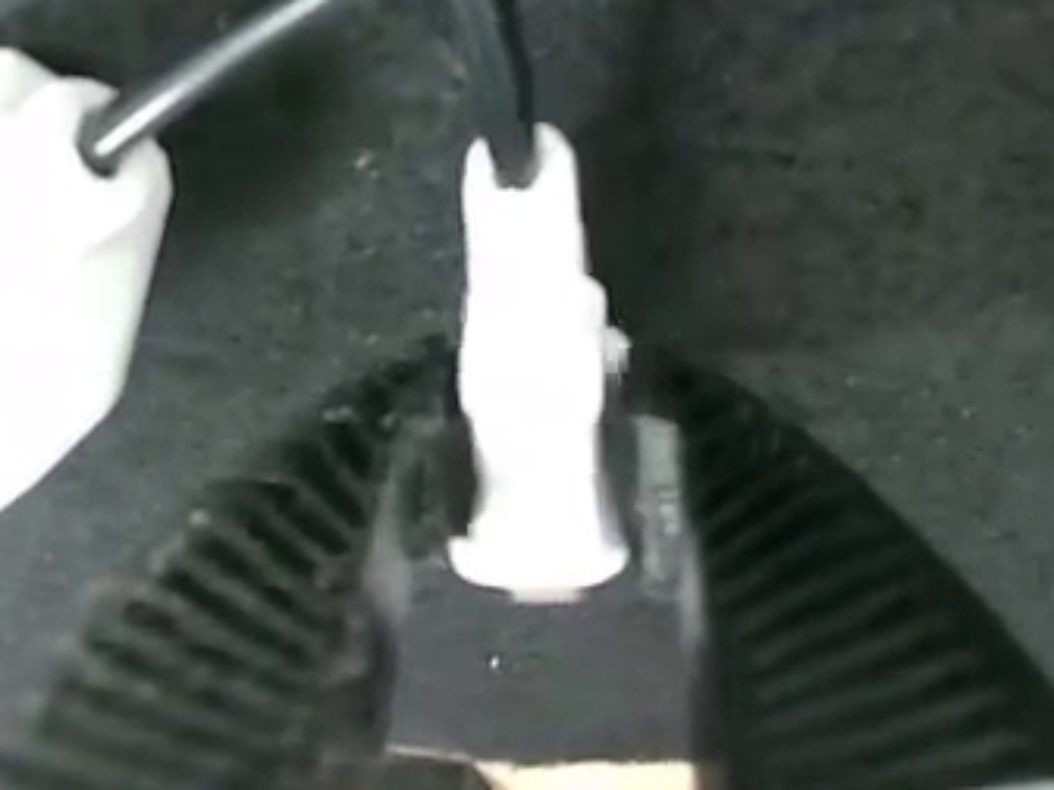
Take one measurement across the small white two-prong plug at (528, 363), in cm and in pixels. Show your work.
Real size: about 1.4 cm
Endpoints: (459, 363), (622, 363)
Apparent size = 622 - 459 = 163 px
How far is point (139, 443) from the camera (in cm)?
14.1
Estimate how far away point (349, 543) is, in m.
0.102
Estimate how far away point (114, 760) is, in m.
0.084
